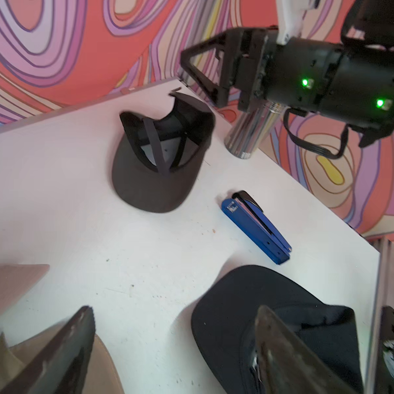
from the fingertips, is the dark grey cap at (x=155, y=184) under 0.15 m away
Answer yes or no.
No
